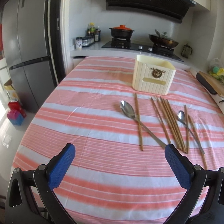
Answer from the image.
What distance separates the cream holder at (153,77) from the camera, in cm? 37.2
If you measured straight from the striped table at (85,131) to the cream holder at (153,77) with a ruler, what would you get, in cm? 30.9
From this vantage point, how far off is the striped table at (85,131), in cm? 28.5
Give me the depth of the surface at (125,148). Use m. 0.252
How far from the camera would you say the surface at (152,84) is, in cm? 39.7
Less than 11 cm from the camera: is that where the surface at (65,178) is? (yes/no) No.
